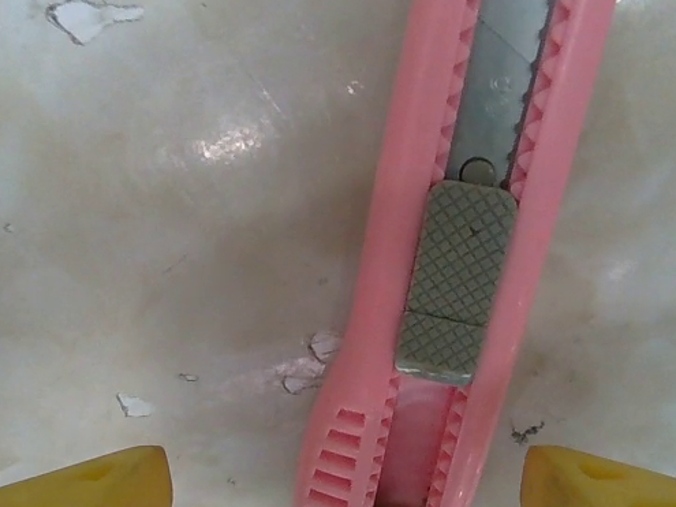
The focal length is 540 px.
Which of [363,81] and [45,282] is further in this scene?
[45,282]

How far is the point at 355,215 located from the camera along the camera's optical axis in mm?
97

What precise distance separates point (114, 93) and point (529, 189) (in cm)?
7.2

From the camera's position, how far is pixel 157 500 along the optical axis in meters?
0.087

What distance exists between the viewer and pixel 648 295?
0.094 metres

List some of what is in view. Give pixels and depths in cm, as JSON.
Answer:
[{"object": "knife", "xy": [466, 278], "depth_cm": 8.2}]

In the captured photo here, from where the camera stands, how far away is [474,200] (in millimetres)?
79

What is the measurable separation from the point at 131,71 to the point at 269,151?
1.07 inches

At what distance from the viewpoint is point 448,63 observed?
7.6 cm

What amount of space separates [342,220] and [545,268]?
0.122ft

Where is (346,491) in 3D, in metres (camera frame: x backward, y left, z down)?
(-0.100, -0.002, 0.045)

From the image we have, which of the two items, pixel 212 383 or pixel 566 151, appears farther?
pixel 212 383

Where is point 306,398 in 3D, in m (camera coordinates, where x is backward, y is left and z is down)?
(-0.112, 0.007, 0.030)

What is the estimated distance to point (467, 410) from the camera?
0.299ft

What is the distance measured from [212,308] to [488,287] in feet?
0.179

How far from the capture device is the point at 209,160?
0.097 meters

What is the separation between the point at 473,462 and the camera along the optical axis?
3.76 inches
